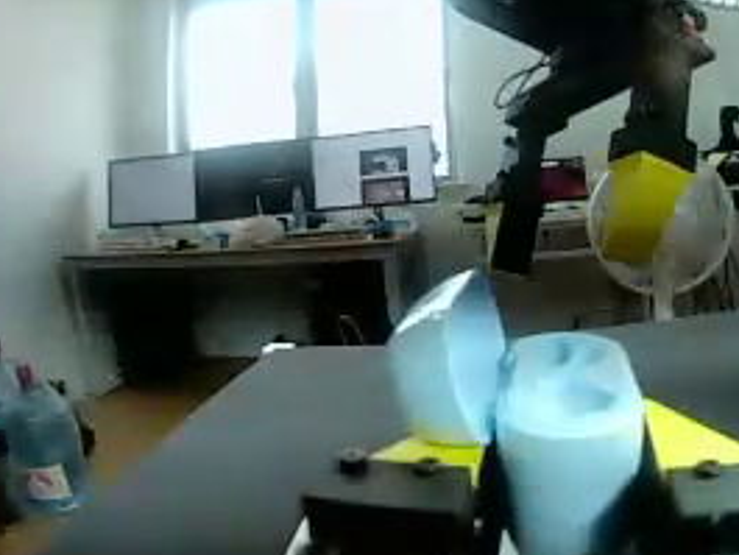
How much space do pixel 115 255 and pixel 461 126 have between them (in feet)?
5.78

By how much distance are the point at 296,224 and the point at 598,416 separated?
252.6 centimetres

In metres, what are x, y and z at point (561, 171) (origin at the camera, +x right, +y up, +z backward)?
(0.822, 0.455, -2.394)

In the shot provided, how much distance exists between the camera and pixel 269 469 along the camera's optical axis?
44.8cm

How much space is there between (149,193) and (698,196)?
2527 millimetres

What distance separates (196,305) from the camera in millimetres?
3169

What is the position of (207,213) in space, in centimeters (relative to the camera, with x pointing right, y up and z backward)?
(-78.7, 27.4, -273.8)

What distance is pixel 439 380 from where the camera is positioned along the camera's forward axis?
0.10m

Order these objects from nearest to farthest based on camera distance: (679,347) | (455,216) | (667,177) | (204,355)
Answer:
(667,177), (679,347), (455,216), (204,355)

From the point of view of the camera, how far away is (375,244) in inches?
84.46

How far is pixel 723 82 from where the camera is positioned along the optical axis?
2.31 m

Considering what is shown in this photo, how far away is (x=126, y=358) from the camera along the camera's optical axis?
9.861 ft

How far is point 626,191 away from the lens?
7.29 inches

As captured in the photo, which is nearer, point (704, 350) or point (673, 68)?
point (673, 68)

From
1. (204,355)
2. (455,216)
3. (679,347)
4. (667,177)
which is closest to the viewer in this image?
(667,177)

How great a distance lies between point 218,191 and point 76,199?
0.81m

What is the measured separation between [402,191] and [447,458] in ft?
8.05

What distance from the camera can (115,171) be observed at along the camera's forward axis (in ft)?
9.39

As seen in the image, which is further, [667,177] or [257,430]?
[257,430]

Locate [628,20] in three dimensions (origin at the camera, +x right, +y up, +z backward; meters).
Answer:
(0.106, 0.109, -0.213)

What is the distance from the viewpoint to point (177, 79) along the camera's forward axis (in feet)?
10.16

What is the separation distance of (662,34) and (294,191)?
2492mm

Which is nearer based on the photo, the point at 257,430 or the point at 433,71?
the point at 257,430
